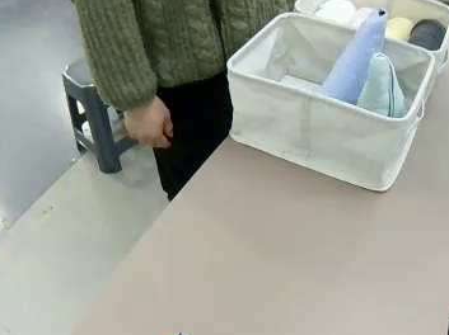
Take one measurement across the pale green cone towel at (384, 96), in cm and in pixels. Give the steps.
Real span ≈ 6.6 cm
Edge pixels: (379, 114), (393, 67)
Span in pixels = √((393 − 379)² + (114 − 67)²) = 49 px
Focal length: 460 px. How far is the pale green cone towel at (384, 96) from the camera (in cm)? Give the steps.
Depth = focal length × real span ÷ span in pixels = 460 × 6.6 ÷ 49 = 62.0 cm
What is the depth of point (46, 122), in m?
2.109
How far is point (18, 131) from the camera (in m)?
2.060
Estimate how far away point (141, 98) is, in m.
0.737
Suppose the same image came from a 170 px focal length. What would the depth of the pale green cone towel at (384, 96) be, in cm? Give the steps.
Depth = focal length × real span ÷ span in pixels = 170 × 6.6 ÷ 49 = 22.9 cm
